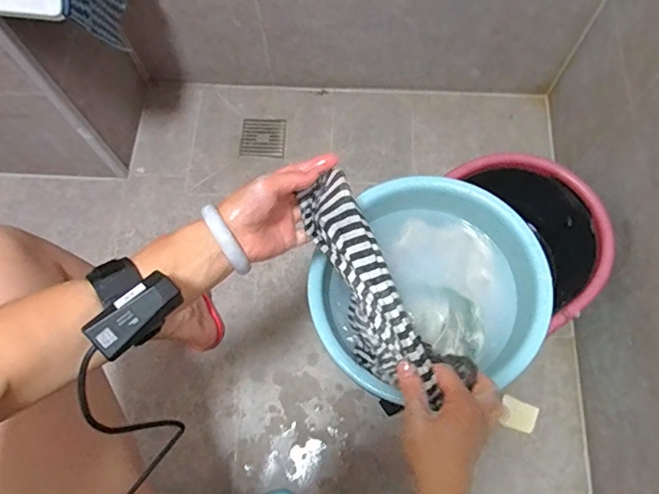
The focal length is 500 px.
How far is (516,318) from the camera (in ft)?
2.02

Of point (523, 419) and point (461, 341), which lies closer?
point (461, 341)

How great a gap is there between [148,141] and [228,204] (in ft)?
2.37

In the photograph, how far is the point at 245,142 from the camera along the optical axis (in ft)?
3.60

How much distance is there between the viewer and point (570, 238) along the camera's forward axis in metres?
0.83

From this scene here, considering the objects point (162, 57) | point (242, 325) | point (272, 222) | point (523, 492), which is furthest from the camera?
point (162, 57)

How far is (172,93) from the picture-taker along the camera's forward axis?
3.641 feet

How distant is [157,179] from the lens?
106.6 cm

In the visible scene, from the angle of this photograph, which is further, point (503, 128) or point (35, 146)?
point (503, 128)

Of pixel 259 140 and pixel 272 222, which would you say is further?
pixel 259 140

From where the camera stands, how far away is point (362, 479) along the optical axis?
33.63 inches

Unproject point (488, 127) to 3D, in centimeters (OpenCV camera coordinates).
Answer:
(34.0, -25.5, 106.9)

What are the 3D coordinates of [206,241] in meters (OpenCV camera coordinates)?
(-0.108, -0.005, 0.441)

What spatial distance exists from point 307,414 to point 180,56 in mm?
765

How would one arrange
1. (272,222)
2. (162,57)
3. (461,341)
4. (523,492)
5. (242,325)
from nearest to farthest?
(272,222) < (461,341) < (523,492) < (242,325) < (162,57)

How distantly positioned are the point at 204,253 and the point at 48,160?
739 millimetres

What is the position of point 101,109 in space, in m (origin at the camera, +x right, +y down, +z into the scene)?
(-0.431, -0.260, 0.949)

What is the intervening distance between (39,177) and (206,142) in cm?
34.9

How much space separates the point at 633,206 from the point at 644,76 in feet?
0.60

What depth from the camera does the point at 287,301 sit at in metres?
0.95

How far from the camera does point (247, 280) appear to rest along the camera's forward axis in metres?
0.96

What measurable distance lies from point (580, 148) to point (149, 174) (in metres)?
0.85

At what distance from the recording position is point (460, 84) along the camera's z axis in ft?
3.50
